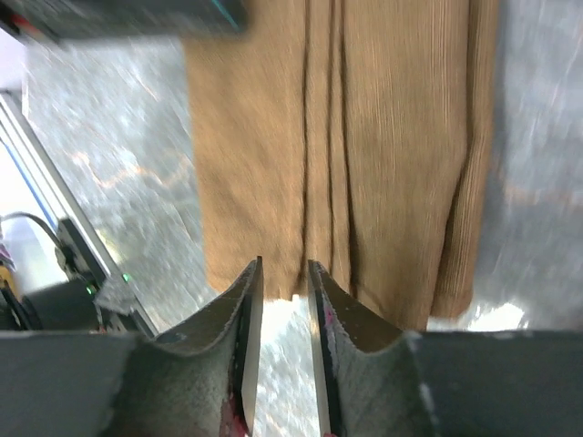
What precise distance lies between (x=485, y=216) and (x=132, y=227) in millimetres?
281

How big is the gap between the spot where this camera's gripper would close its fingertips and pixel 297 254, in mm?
37

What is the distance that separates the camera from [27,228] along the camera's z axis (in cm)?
51.8

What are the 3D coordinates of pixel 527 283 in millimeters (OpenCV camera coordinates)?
(88, 24, 131)

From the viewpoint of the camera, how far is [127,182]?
0.991 ft

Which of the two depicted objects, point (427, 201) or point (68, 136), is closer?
point (427, 201)

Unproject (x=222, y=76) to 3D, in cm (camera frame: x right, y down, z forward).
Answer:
(-3.6, -7.7, 19.1)

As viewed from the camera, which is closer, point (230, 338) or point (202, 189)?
point (230, 338)

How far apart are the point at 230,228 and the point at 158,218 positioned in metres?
0.097

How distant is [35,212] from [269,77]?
45.1cm

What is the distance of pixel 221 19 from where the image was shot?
15.6 centimetres

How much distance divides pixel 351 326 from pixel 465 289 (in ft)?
0.267

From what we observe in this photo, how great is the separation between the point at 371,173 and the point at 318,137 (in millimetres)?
30

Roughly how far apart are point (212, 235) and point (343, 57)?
0.131 meters

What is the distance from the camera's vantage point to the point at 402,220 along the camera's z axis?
14.7cm

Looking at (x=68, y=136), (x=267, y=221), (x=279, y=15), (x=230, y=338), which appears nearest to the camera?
(x=230, y=338)

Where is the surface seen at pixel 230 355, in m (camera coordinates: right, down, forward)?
(-0.012, 0.028, 0.073)

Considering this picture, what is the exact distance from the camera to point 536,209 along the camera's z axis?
0.124 metres

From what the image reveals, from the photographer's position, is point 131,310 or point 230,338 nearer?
point 230,338

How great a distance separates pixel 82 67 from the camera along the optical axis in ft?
1.011

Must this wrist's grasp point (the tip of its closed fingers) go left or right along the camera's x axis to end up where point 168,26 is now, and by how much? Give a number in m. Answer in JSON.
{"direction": "left", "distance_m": 0.049}

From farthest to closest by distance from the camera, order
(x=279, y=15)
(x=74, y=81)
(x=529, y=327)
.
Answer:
(x=74, y=81) → (x=279, y=15) → (x=529, y=327)

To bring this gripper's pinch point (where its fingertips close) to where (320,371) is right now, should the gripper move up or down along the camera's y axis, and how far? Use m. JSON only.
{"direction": "down", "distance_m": 0.027}

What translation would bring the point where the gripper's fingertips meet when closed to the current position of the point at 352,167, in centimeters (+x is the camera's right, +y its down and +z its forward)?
(3.0, -4.4, 0.9)

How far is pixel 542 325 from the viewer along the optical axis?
131 millimetres

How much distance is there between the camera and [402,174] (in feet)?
0.469

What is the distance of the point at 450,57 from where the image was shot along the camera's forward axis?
123 millimetres
